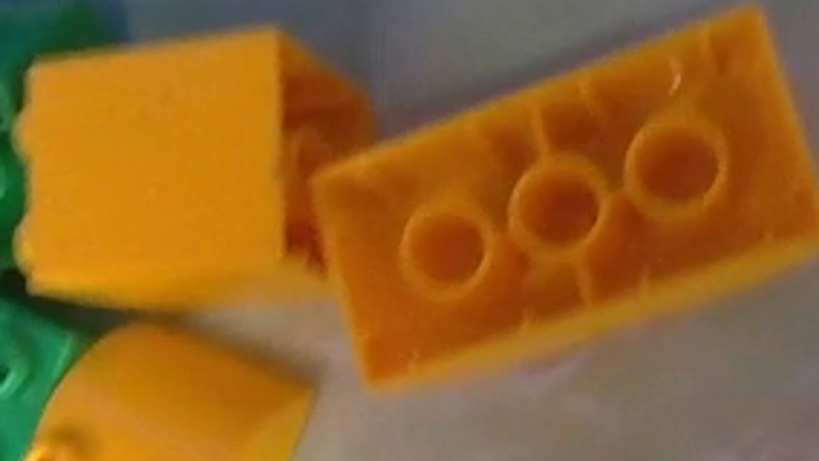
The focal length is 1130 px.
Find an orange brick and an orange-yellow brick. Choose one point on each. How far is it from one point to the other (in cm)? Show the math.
Orange brick: pixel (174, 154), depth ≈ 14.9 cm
Orange-yellow brick: pixel (635, 185), depth ≈ 14.5 cm
Offset in the image plane ≈ 6.1 cm
Depth offset = 14.9 − 14.5 = 0.4 cm
Straight-line distance = √(offset in the image plane² + depth offset²) = √(6.1² + 0.4²) = 6.1 cm
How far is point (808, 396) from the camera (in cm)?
15.9
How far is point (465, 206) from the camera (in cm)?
15.1
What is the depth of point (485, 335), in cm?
15.2
